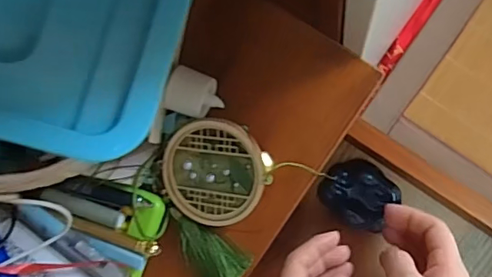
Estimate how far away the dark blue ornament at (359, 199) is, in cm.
53.9
